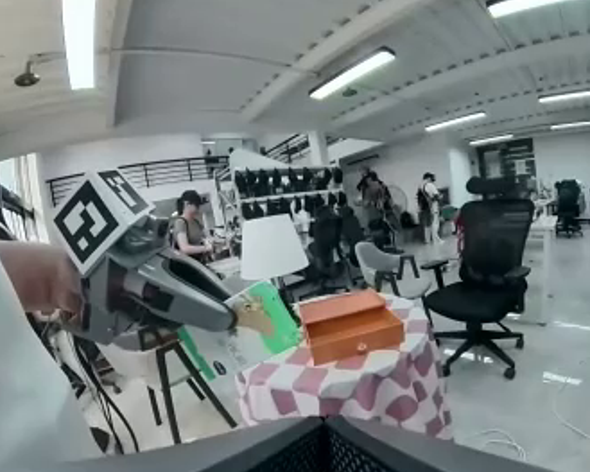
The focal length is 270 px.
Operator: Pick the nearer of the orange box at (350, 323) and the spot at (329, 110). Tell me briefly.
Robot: The orange box at (350, 323).
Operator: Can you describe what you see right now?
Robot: I see a large workshop-like room with people in the background, office chairs, and a hand-held gripper beside a small table with a checked cloth.
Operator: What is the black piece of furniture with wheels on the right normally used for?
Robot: It is an office chair, used for sitting on, usually at a desk.
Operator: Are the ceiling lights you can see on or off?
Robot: They are on.
